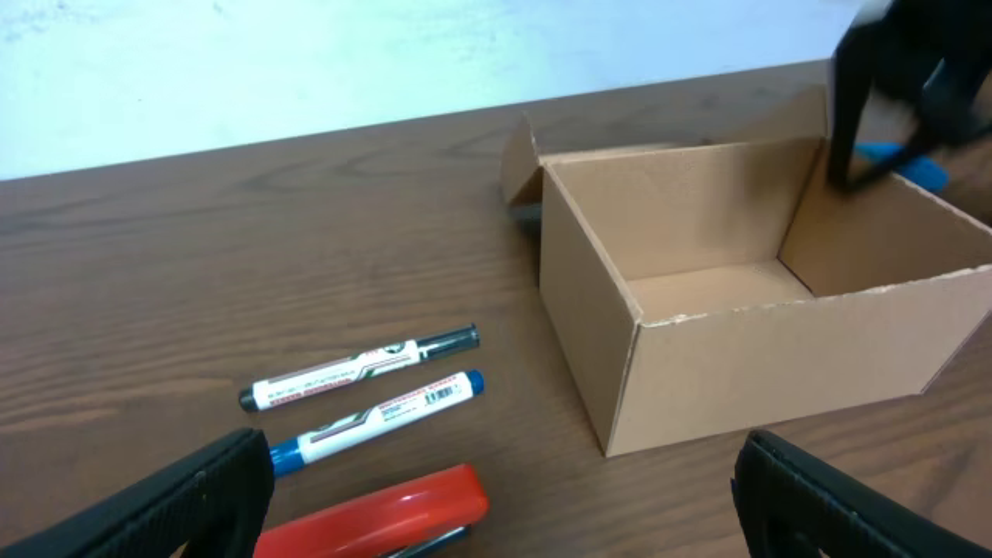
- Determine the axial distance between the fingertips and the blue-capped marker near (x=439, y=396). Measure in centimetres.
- About 15 cm, forward only.
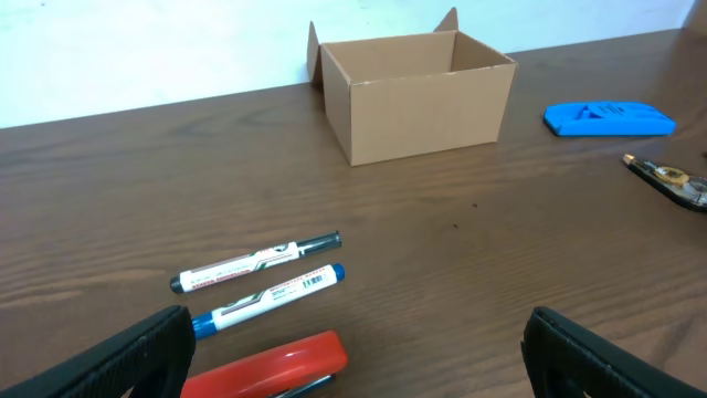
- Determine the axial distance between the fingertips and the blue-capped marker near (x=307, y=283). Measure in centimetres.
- About 15 cm, forward only.
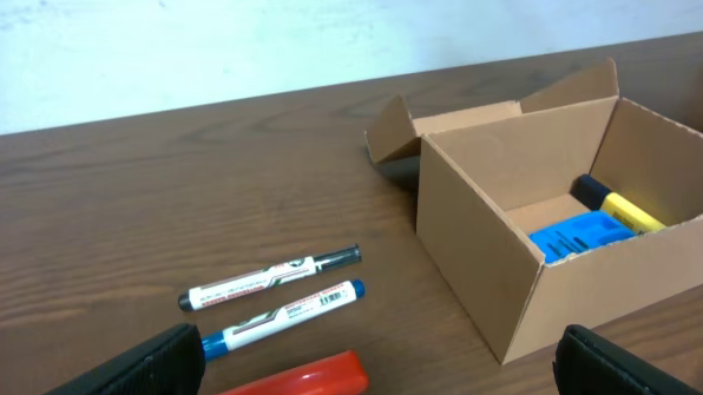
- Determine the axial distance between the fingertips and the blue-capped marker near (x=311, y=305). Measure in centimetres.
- About 14 cm, forward only.
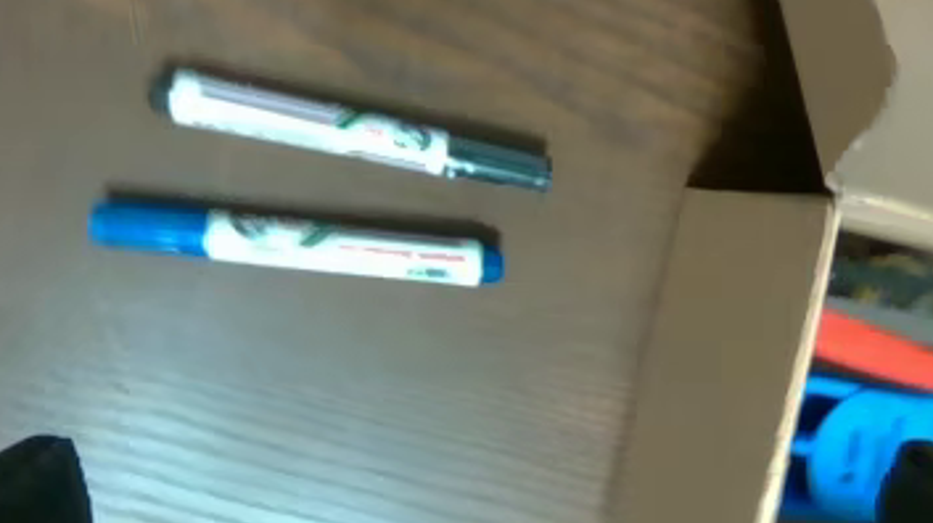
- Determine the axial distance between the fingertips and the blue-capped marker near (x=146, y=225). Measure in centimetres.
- About 18 cm, forward only.
